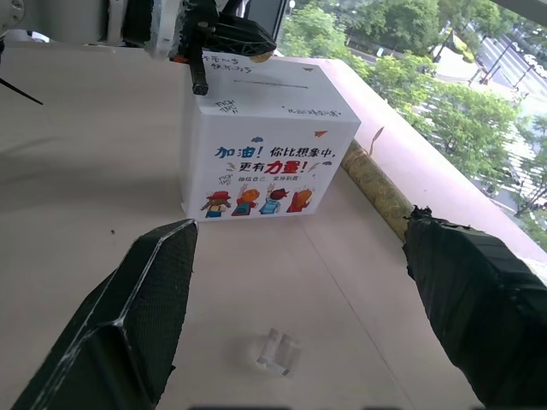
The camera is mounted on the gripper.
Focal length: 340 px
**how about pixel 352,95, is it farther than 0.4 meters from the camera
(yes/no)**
yes

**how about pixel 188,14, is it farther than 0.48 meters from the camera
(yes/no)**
no

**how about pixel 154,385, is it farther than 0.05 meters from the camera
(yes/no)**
yes

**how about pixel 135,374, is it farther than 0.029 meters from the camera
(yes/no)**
yes

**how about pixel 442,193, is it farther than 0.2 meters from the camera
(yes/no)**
yes

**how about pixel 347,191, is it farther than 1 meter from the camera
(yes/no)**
no

